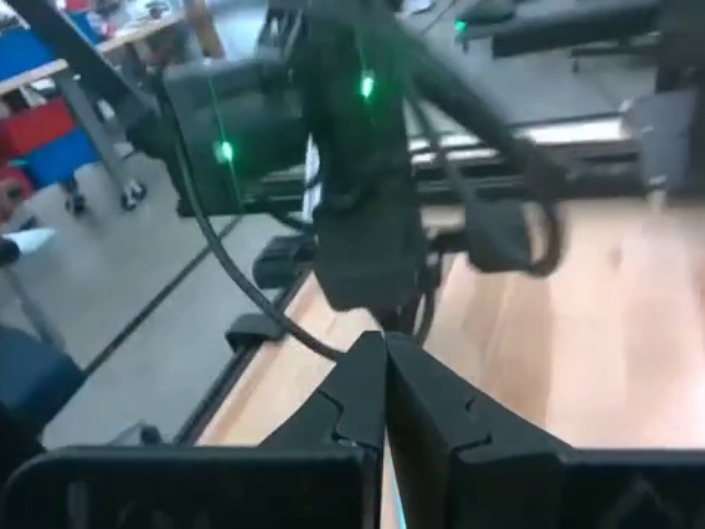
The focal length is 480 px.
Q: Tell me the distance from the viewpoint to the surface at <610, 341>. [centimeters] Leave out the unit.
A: 32.5
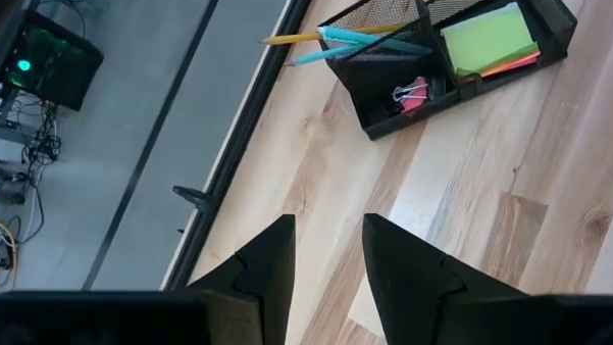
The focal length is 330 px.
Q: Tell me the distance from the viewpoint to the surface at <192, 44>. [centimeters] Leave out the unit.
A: 195.1
